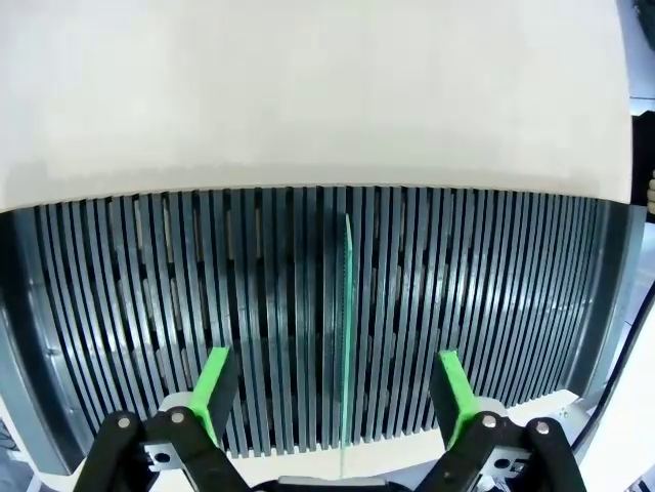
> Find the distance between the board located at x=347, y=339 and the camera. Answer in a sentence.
The depth is 20.0 centimetres.
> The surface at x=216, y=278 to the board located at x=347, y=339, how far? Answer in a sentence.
My estimate is 7.9 centimetres.
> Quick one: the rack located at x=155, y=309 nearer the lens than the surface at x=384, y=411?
yes
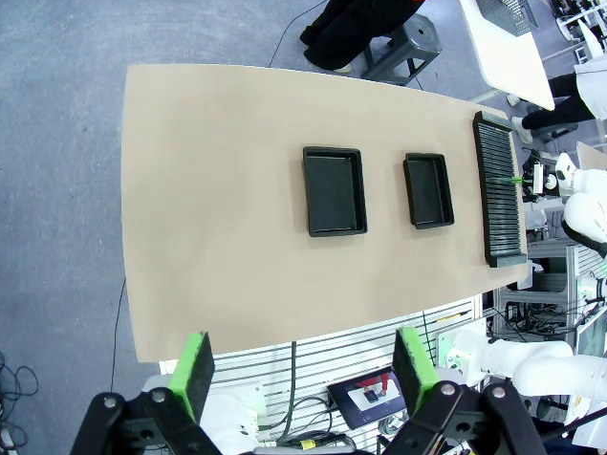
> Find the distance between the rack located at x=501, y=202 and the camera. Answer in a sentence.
The depth is 95.7 centimetres.
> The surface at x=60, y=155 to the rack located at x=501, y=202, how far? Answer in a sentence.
My estimate is 174.4 centimetres.
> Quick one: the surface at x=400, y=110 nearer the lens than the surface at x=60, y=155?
yes
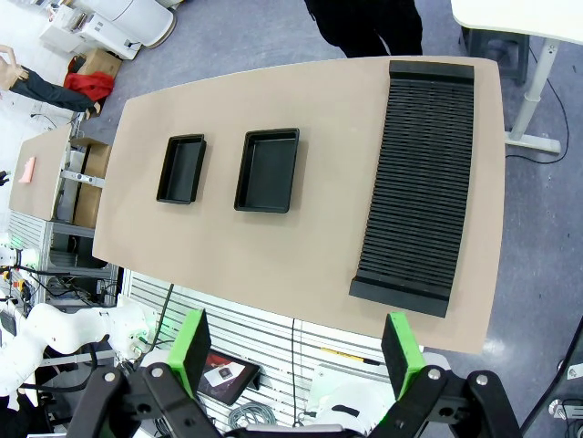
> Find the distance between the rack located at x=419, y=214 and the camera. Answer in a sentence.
The depth is 56.1 centimetres.
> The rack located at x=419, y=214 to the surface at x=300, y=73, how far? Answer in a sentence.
My estimate is 45.0 centimetres.
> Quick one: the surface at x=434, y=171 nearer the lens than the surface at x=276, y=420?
yes
